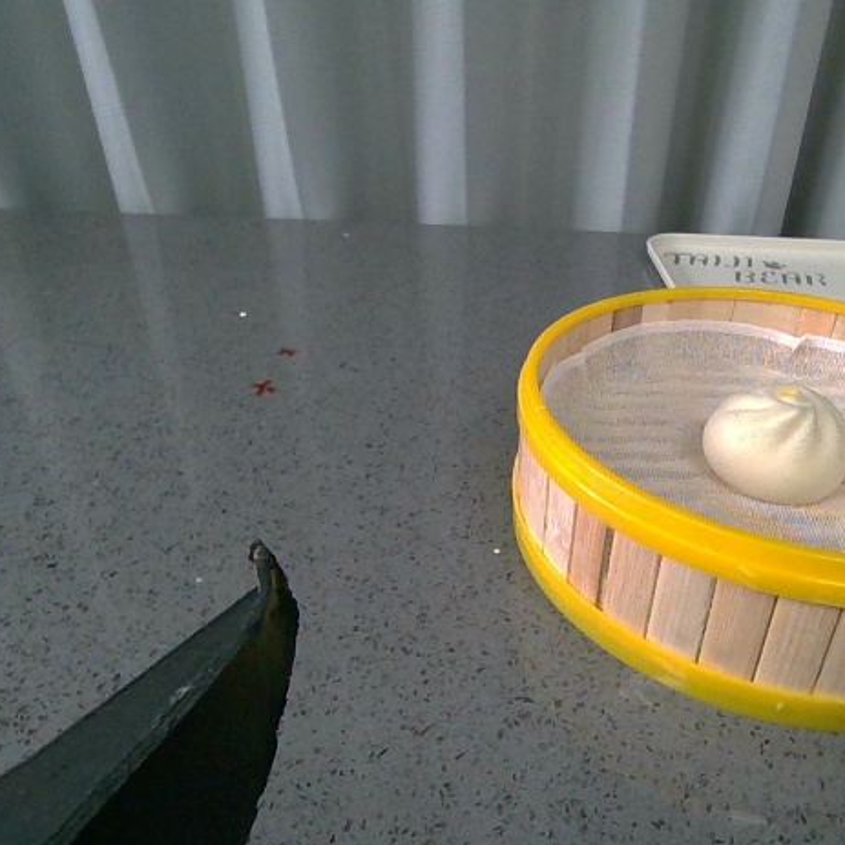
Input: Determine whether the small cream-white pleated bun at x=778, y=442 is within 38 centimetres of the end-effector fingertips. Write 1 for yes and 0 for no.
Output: 1
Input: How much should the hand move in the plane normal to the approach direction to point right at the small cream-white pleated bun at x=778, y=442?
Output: 8.7 centimetres right, then 6.8 centimetres down
